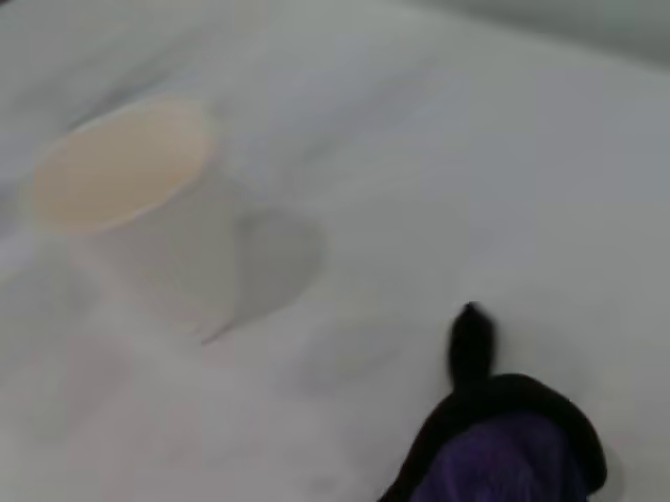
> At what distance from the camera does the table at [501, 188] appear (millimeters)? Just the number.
288
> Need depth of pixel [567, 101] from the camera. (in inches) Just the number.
12.4
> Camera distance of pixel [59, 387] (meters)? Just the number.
0.274
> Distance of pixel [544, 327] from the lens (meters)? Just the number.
0.238
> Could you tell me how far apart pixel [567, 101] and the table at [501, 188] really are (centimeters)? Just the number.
6.6
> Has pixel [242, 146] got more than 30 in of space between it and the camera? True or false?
False
